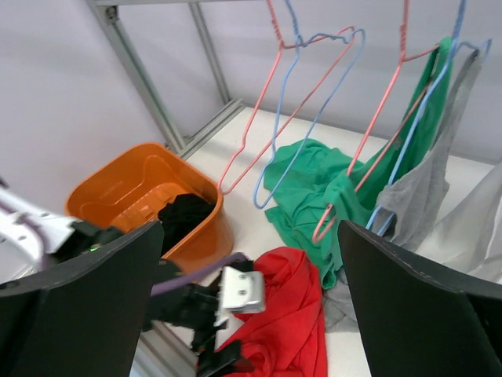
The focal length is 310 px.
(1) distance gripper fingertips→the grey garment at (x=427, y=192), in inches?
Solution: 14.5 inches.
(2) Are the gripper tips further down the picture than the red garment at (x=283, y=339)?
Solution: No.
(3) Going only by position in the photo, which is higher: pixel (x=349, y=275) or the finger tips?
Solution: The finger tips.
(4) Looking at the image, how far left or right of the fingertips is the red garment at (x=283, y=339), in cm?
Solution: Right by 5.5 centimetres.
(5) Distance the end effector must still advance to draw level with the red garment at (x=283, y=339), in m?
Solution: 0.056 metres.
